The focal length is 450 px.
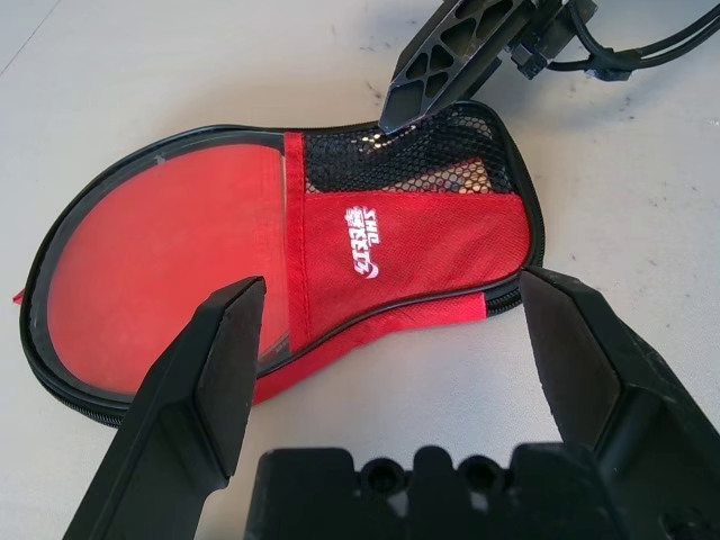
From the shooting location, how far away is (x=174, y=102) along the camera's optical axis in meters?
0.302

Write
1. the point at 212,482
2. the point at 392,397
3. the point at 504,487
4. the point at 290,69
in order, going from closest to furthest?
the point at 504,487, the point at 212,482, the point at 392,397, the point at 290,69

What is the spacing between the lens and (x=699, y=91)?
0.782 ft

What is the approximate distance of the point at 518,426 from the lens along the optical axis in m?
0.179

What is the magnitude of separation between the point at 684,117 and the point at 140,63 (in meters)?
0.356

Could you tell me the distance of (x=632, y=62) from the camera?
0.209m

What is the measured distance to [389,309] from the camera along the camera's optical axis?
0.200 metres

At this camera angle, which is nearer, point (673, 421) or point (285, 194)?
point (673, 421)

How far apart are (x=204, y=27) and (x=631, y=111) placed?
11.87 inches

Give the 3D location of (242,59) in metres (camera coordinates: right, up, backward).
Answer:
(-0.084, 0.151, -0.313)

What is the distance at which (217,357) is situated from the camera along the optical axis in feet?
0.290

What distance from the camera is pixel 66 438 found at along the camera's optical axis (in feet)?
0.674

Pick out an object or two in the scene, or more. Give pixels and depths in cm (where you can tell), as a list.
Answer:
- case (281, 281): 21.2 cm
- round red rubber-faced bat (145, 281)

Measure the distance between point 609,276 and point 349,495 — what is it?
184mm

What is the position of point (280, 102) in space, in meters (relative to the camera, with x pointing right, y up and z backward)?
(-0.052, 0.110, -0.287)

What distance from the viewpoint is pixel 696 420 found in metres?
0.067

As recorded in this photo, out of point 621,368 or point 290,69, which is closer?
point 621,368

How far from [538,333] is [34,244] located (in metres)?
0.284
